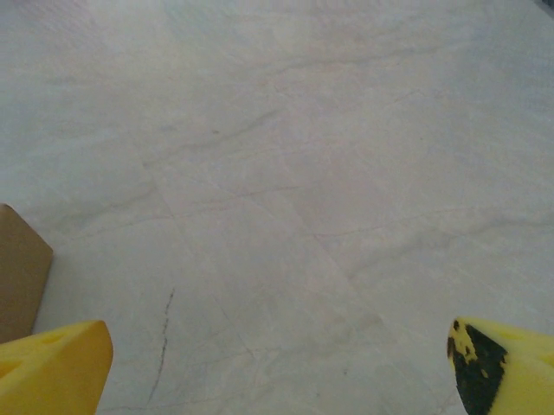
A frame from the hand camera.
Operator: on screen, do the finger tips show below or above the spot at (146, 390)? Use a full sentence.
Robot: In the picture, the finger tips are above the spot at (146, 390).
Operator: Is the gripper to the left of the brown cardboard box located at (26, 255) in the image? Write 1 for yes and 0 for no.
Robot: 0
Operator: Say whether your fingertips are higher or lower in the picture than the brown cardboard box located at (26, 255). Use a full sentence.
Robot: The fingertips are lower in the picture.
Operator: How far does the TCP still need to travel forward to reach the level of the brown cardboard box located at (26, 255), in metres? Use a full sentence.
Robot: Moving straight along its axis, the tool tip reaches the level of the brown cardboard box located at (26, 255) after 0.058m.
